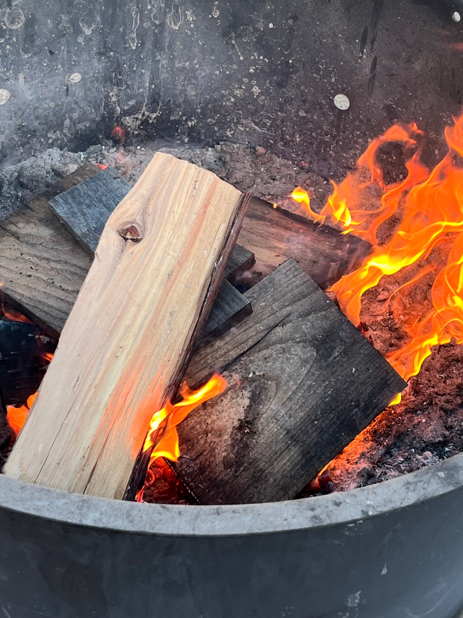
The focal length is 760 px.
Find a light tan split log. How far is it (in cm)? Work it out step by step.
Location: (130, 328)
Endpoints: (56, 486), (204, 170)
Apparent size = sqrt((204 - 56)^2 + (486 - 170)^2) = 349 px
Actual size: about 35.0 cm
Depth = focal length * actual size / apparent size = 760 * 35.0 / 349 = 76.2 cm
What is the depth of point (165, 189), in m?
0.833
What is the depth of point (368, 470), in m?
0.887
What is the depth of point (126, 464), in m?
0.720
